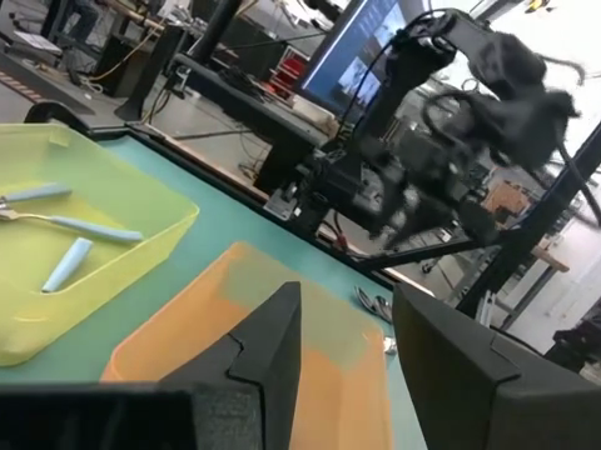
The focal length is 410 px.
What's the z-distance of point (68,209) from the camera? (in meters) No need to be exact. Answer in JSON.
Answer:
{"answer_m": 0.46}
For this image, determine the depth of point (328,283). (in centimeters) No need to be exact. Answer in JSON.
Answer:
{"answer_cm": 69}
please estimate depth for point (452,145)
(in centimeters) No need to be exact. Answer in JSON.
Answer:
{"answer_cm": 43}
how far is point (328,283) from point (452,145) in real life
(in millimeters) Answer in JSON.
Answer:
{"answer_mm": 339}
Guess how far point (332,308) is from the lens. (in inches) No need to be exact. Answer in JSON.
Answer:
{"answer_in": 18}
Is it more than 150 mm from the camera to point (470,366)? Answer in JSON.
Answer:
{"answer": false}
